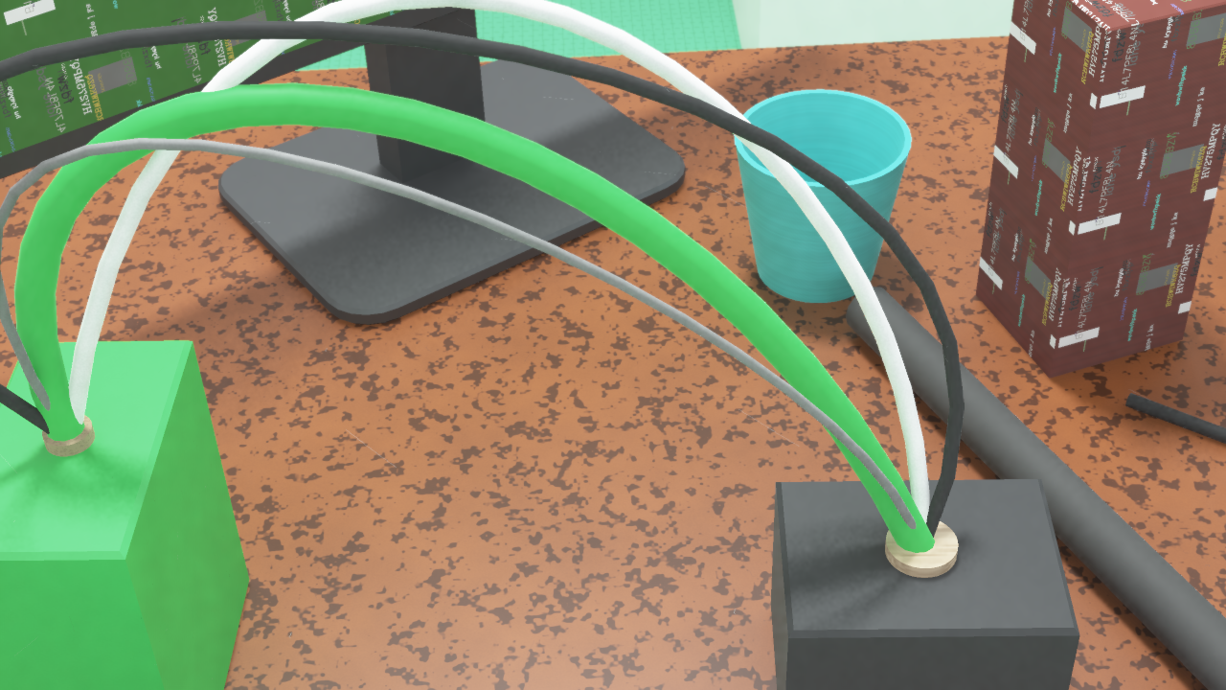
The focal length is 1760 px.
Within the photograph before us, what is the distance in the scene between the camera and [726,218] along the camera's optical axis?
0.943 m

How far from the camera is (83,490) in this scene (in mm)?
601

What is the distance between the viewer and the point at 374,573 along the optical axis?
752 mm

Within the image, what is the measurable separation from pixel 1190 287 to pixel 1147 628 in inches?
7.77

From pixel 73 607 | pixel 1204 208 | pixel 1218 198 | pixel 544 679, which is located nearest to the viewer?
pixel 73 607

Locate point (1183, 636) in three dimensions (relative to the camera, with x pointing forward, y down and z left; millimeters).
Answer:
(687, 114, -223)

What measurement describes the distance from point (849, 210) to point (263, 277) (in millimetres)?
306

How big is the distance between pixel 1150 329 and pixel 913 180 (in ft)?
0.577

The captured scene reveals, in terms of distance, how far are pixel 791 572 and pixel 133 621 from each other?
0.766 ft

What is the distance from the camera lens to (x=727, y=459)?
800 millimetres

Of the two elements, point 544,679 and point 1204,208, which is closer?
point 544,679

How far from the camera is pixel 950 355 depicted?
0.627 metres

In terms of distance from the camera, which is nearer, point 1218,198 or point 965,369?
point 965,369

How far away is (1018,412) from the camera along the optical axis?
81.8 centimetres

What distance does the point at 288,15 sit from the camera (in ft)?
2.786

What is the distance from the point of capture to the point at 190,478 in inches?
25.92

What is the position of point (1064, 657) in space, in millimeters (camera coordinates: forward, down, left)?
(629, 112, -161)
